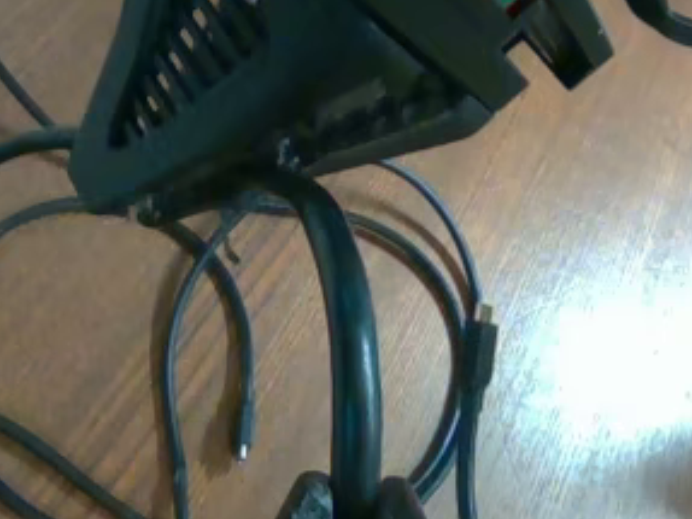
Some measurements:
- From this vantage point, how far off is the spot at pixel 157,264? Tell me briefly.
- Maybe 385 millimeters.
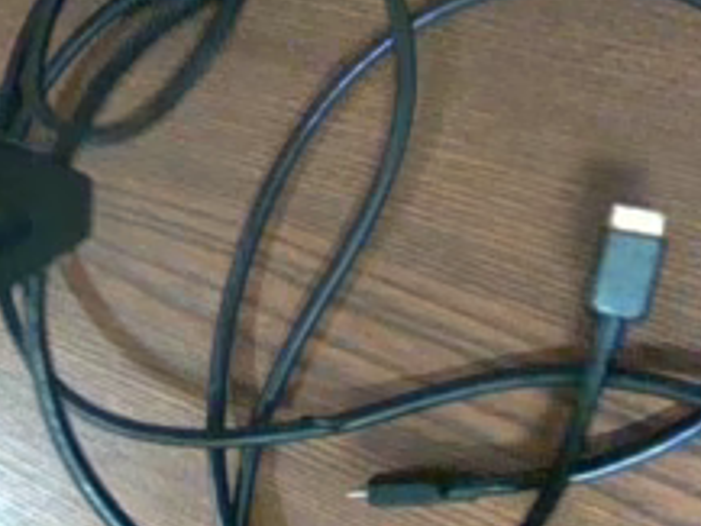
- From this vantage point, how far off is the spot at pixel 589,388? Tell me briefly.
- Maybe 277 millimeters.
